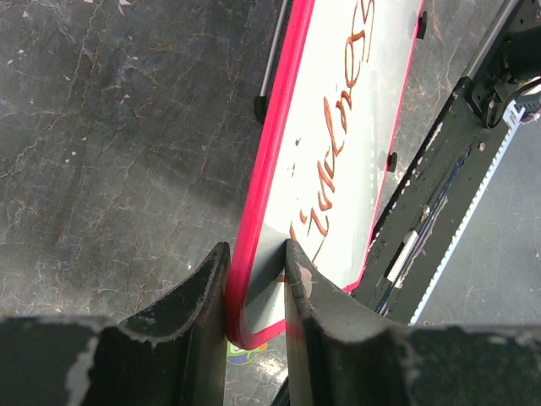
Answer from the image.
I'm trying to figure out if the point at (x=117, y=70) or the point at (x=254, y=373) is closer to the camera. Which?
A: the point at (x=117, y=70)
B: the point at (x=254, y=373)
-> A
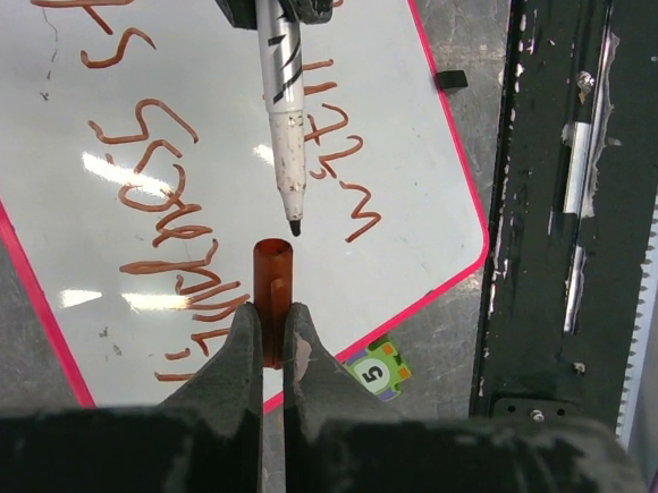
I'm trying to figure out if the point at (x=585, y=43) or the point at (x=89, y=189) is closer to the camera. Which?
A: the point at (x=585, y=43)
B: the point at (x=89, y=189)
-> B
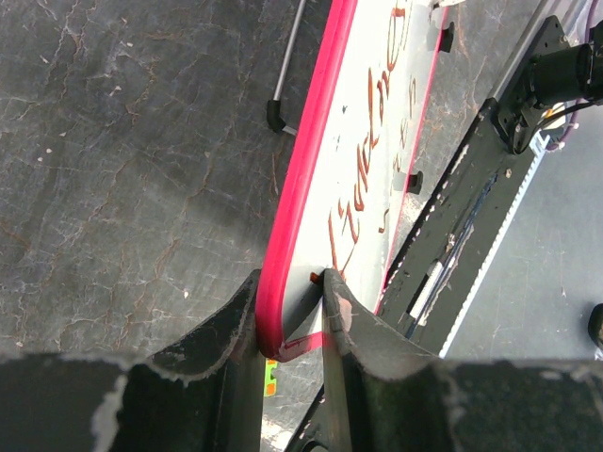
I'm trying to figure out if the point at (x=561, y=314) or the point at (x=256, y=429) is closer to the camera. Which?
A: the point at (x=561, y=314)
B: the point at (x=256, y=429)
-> B
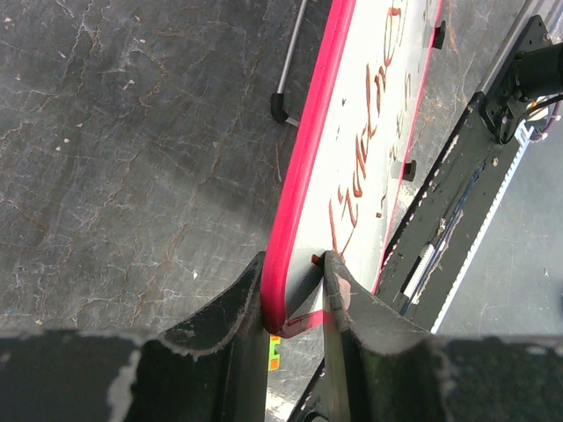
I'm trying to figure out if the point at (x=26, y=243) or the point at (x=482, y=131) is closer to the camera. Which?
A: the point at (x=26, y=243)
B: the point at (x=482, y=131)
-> A
